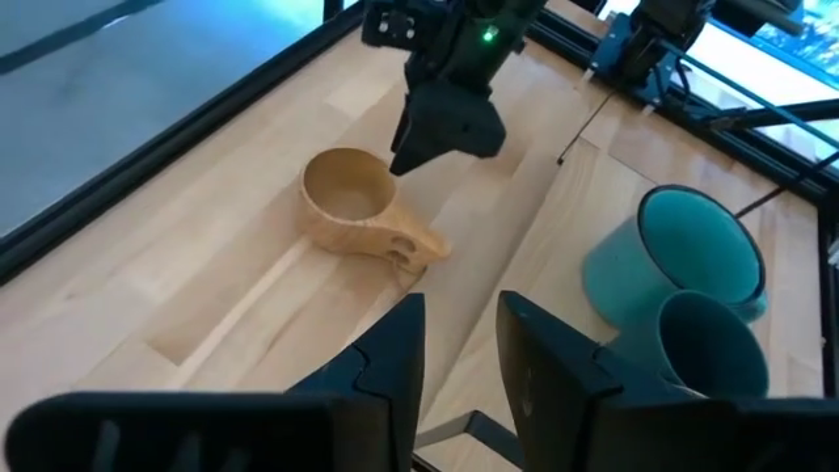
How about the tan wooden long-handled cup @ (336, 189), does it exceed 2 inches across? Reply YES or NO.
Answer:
YES
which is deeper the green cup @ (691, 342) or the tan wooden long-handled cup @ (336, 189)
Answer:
Probably the tan wooden long-handled cup.
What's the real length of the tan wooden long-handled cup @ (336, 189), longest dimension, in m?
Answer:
Approximately 0.128 metres.
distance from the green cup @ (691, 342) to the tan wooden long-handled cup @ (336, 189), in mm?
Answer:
Estimated: 331 millimetres.
